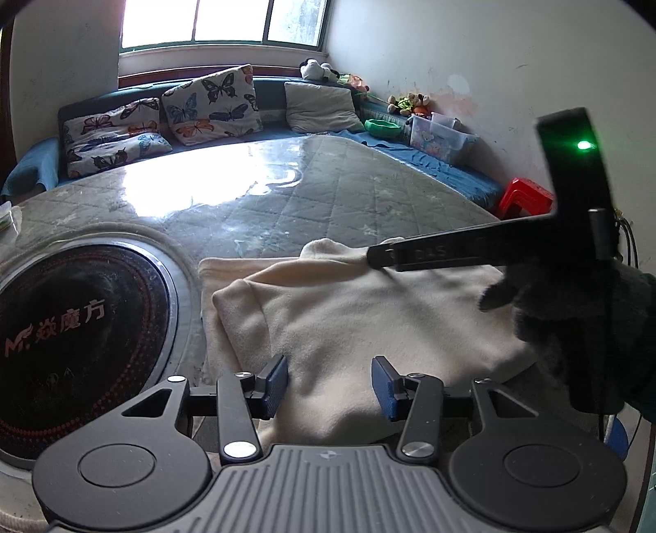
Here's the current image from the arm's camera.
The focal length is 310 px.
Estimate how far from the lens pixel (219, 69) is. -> About 1841 millimeters
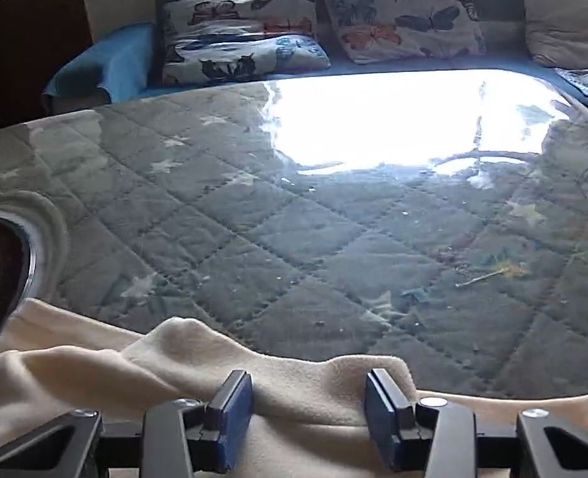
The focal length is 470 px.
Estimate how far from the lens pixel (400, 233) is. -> About 264 millimeters
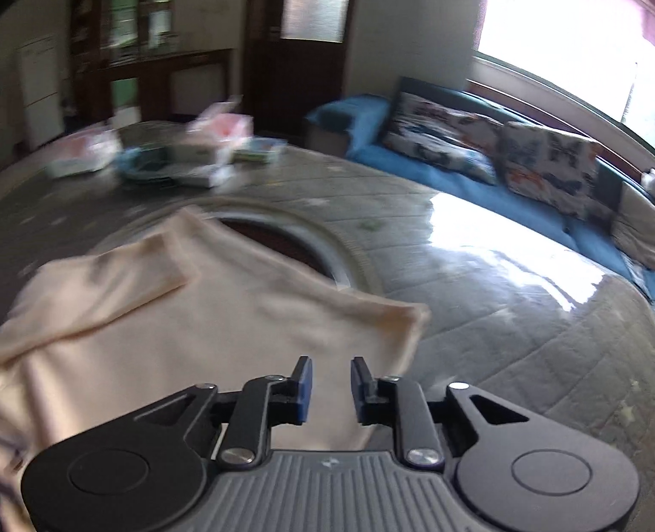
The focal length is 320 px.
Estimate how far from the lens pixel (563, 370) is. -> About 227 millimeters
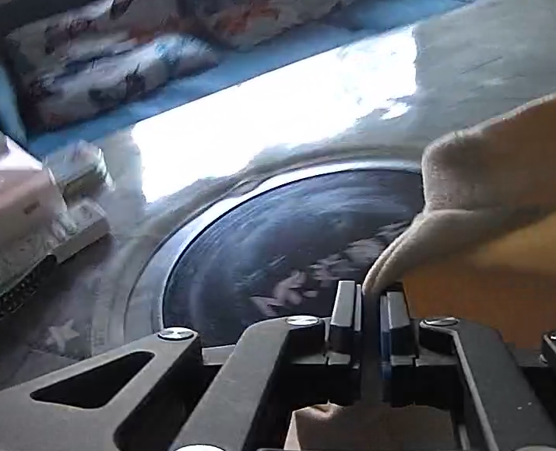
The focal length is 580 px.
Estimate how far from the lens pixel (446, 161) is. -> About 170 millimeters
